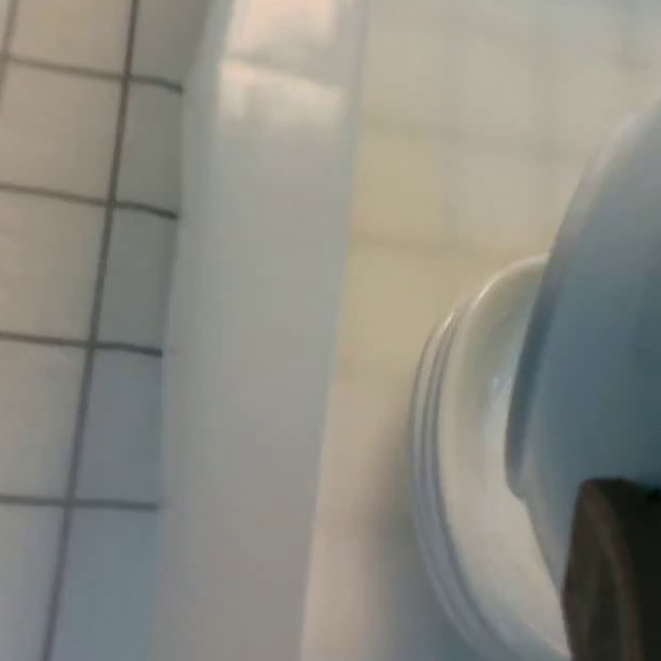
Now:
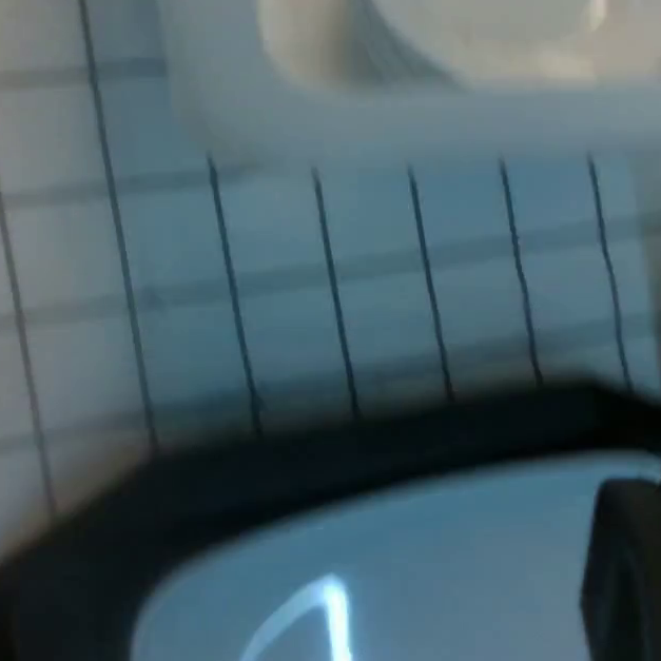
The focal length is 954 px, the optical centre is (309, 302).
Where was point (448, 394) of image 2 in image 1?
out of view
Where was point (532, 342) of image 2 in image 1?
out of view
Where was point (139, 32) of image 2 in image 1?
[155, 499]
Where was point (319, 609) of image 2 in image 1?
out of view
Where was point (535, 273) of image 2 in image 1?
out of view
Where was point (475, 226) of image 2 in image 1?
out of view
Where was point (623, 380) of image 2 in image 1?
out of view
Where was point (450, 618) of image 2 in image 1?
out of view
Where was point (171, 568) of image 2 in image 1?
out of view
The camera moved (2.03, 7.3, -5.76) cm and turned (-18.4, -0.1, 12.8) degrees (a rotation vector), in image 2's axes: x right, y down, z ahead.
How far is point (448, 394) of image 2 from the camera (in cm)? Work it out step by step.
Same point in image 1: out of view, so can't triangulate
Estimated depth ≈ 37.6 cm
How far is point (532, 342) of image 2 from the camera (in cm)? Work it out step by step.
Same point in image 1: out of view, so can't triangulate
Estimated depth ≈ 38.9 cm
